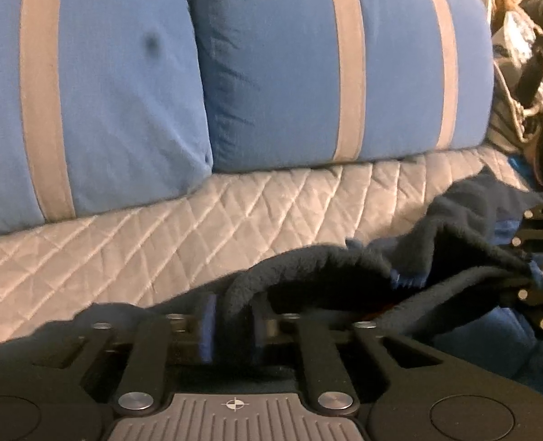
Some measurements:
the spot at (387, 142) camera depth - 481 mm.
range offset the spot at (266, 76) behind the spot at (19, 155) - 108 mm.
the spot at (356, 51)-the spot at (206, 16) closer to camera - The spot at (206, 16).
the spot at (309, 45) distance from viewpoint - 371 mm.
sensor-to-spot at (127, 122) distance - 309 mm.
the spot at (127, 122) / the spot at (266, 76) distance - 169 mm.
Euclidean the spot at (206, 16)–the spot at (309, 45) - 130 mm.
